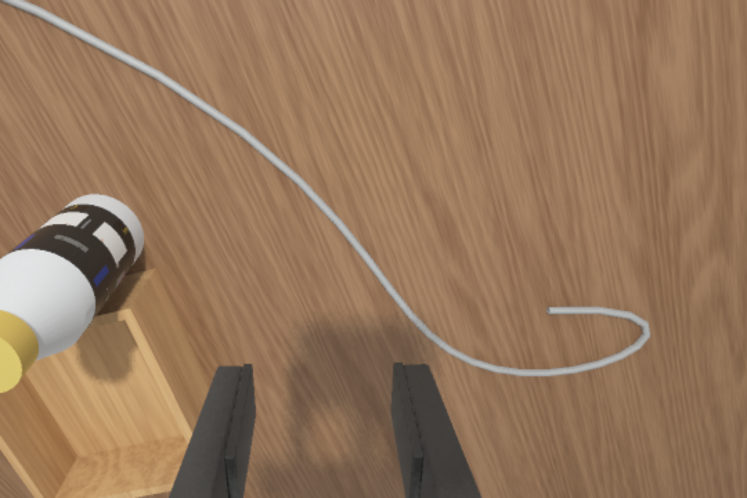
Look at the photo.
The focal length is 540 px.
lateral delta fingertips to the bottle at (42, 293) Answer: 11.2cm to the left
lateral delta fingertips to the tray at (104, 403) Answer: 14.2cm to the left
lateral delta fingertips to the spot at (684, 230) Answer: 20.0cm to the right
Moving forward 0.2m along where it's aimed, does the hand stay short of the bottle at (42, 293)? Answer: no
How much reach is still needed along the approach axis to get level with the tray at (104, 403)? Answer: 16.2cm
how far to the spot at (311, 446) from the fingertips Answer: 24.5cm
